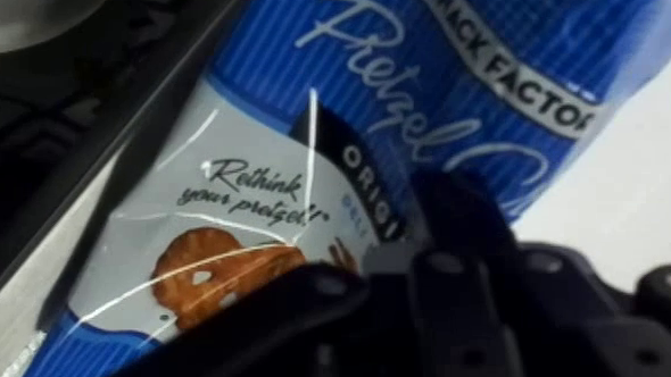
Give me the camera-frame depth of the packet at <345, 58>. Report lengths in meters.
About 0.177 meters.
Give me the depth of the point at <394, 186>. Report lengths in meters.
About 0.179 meters.
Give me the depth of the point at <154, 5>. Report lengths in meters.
About 0.393 meters.
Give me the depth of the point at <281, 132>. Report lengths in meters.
About 0.185 meters.
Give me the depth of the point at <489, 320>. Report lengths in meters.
About 0.107 meters.
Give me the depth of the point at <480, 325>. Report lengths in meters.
About 0.107 meters.
